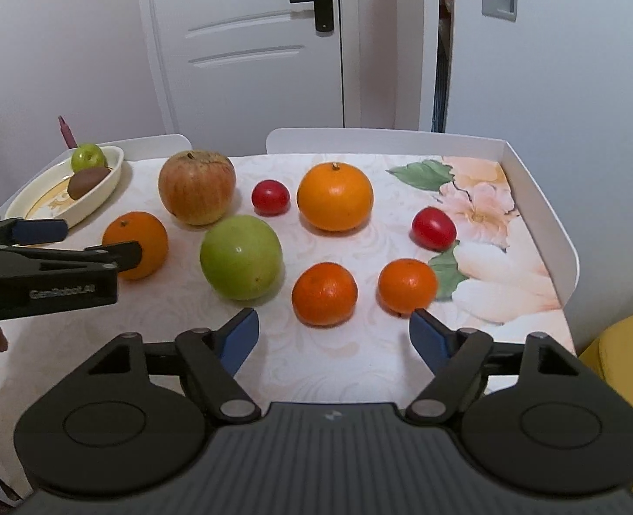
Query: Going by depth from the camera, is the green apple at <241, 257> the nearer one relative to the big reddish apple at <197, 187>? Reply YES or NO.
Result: YES
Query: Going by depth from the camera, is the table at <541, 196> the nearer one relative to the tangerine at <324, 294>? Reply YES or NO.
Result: NO
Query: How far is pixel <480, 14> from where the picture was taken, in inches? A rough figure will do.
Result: 10 in
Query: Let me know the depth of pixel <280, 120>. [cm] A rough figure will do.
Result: 121 cm
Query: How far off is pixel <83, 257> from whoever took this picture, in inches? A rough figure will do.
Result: 5 in
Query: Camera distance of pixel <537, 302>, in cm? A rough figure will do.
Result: 19 cm
